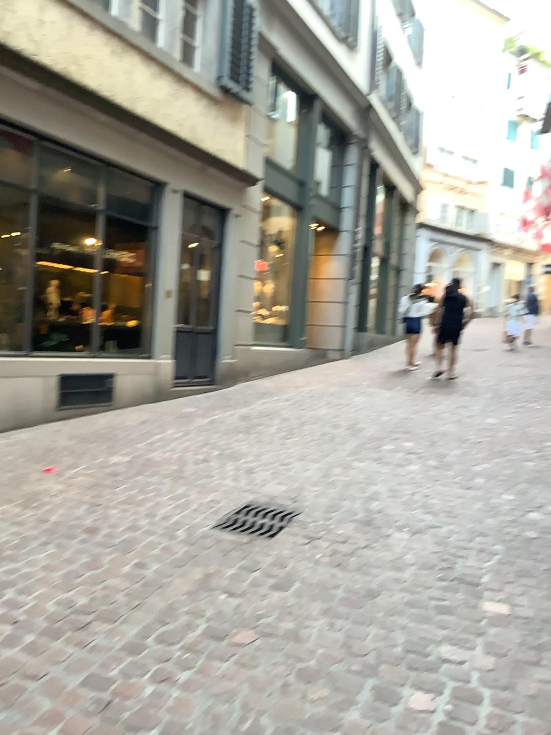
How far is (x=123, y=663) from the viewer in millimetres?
2115

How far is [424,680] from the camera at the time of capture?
2051 millimetres

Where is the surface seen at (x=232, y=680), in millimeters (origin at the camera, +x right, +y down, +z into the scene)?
(-139, 1065, 2029)

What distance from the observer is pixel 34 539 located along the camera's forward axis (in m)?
3.06

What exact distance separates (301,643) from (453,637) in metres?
0.58

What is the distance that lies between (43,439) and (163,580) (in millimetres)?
2605

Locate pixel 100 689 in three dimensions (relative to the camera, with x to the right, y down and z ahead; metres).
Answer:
(-0.56, 1.07, 1.98)

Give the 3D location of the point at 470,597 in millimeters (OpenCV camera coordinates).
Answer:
(846, 1025, 2637)

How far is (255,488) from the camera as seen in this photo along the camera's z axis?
13.2 feet

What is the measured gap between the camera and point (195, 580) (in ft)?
8.93

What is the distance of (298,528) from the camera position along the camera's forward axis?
3.35m

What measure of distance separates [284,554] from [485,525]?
1.25 meters

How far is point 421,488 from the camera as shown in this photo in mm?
4102

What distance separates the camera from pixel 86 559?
9.43 feet

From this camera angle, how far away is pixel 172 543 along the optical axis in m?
3.12
